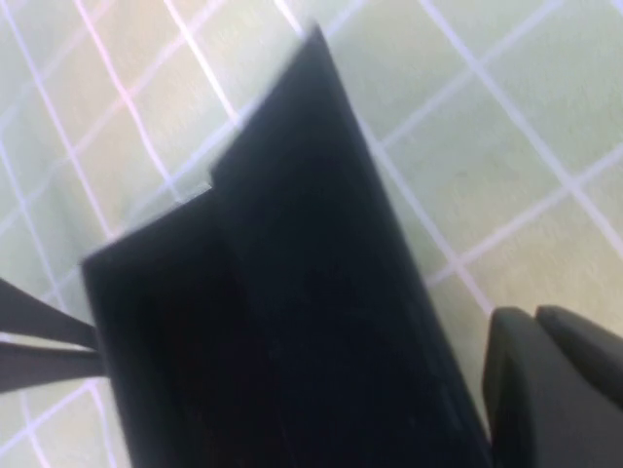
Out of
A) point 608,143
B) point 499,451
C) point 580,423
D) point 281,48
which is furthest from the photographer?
point 281,48

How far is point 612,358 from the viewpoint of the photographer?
0.315ft

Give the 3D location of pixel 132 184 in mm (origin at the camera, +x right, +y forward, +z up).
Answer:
(-78, 262, 27)

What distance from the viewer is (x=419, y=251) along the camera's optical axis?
0.654 feet

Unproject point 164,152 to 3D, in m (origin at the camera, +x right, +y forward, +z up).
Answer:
(-0.062, 0.255, 0.040)

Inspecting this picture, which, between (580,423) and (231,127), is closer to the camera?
(580,423)

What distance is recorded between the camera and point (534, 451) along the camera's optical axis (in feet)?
0.241

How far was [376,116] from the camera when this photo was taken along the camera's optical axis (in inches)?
8.40

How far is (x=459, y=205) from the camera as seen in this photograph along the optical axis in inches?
7.75

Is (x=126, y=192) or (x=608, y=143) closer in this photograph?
(x=608, y=143)

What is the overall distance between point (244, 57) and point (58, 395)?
6.63 inches

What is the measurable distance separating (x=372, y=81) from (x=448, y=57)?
0.028m

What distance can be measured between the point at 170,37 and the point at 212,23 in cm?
2.2

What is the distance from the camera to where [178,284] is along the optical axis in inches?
8.38

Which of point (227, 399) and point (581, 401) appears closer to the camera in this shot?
point (581, 401)

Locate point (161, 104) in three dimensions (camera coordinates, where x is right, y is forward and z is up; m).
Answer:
(-0.065, 0.259, 0.062)

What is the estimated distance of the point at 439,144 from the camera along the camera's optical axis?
202 mm

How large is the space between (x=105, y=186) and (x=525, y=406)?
22.9cm

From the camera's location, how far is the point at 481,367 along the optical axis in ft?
0.599

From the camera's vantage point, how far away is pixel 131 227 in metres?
0.257

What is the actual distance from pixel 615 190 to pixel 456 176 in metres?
0.048

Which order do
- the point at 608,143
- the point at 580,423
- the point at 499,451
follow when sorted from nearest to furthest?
the point at 580,423
the point at 499,451
the point at 608,143

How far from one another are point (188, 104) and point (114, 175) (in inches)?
1.93
